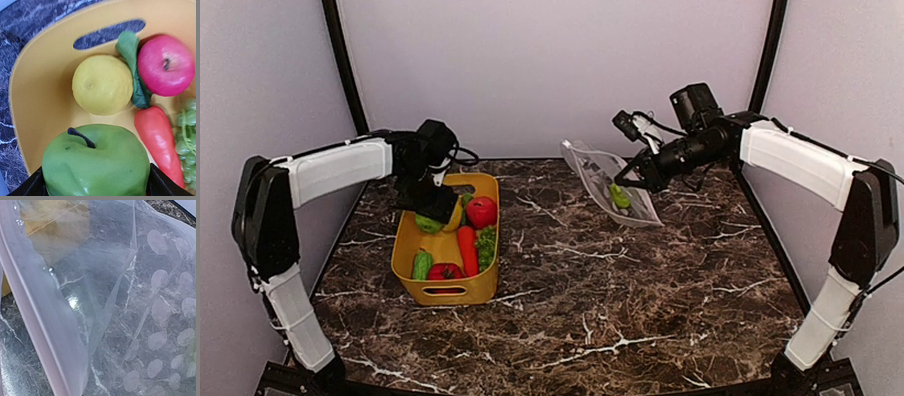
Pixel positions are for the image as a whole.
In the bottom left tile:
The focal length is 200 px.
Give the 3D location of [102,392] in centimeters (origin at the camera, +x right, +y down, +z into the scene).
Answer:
(1.1, 14.5, 28.3)

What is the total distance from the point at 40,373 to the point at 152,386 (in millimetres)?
183

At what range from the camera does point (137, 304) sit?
32.9 cm

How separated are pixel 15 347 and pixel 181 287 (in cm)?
32.1

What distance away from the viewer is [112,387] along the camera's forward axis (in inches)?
11.26

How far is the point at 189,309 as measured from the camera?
1.087 feet

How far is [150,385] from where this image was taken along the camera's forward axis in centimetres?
28.6

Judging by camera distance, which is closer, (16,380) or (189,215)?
(16,380)

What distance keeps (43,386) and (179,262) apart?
1.087 feet

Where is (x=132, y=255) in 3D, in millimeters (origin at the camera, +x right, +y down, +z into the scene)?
(63, -76, 354)

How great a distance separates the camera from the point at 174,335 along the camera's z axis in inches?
12.47

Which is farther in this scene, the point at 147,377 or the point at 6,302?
the point at 6,302

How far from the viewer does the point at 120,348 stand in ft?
1.003

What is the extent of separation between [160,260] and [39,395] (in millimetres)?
320

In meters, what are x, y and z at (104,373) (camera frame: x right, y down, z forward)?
(0.013, 0.116, 0.293)

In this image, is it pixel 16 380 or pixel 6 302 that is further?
pixel 6 302

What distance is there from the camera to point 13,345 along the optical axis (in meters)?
0.326

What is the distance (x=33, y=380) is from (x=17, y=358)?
0.162 feet

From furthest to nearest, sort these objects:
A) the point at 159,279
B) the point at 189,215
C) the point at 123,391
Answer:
the point at 189,215, the point at 159,279, the point at 123,391

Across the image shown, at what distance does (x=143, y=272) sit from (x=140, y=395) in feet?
0.684

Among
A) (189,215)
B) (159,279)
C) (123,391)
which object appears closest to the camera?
(123,391)

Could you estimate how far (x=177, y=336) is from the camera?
31.6 centimetres

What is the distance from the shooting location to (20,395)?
0.287 m
